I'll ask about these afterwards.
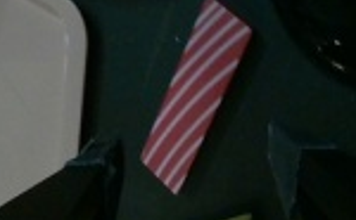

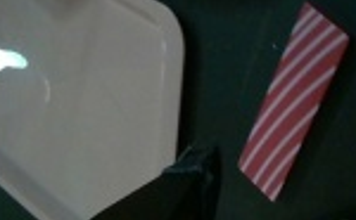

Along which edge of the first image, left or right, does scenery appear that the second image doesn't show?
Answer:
right
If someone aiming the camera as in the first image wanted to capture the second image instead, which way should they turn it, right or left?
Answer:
left
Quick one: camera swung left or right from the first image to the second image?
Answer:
left
